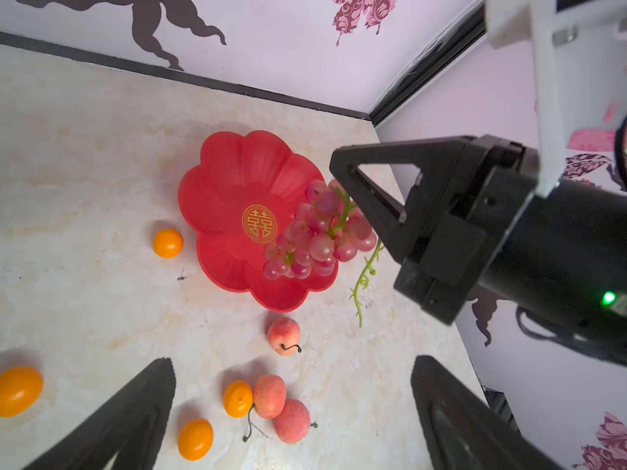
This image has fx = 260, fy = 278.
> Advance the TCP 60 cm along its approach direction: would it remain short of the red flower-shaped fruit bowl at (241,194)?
no
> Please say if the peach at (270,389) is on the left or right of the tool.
left
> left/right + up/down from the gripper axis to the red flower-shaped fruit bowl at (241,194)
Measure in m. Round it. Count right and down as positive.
-0.07, 0.06
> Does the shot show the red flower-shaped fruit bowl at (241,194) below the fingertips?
no
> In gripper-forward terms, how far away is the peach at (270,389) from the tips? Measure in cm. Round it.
12
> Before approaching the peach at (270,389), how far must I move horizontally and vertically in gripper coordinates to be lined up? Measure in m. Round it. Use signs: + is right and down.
-0.02, 0.20
